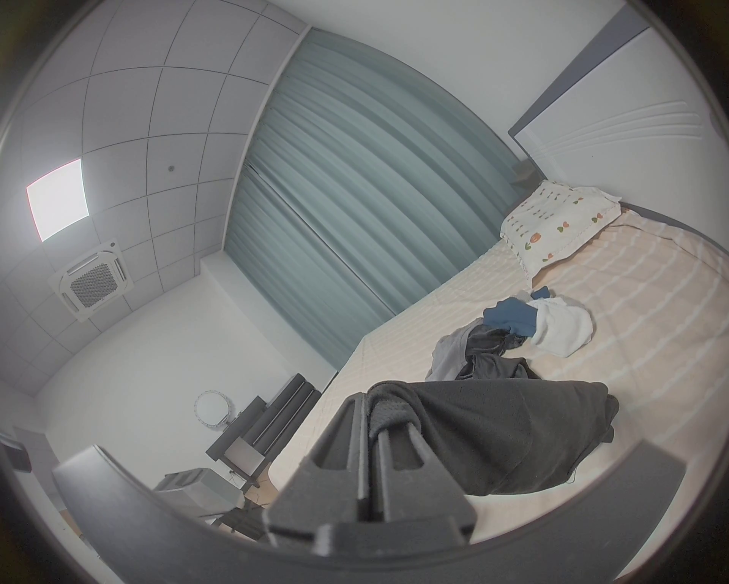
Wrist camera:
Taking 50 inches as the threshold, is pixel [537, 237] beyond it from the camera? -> No.
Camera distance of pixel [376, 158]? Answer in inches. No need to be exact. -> Pixel [376, 158] sits about 55 inches away.
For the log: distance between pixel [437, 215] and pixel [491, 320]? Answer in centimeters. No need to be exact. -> They're about 118 centimeters apart.
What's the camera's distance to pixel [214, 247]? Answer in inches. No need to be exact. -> 106 inches, roughly.
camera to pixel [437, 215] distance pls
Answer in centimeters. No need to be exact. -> 145 centimeters or so.
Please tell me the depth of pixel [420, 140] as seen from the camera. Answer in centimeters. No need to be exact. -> It's roughly 122 centimeters from the lens.
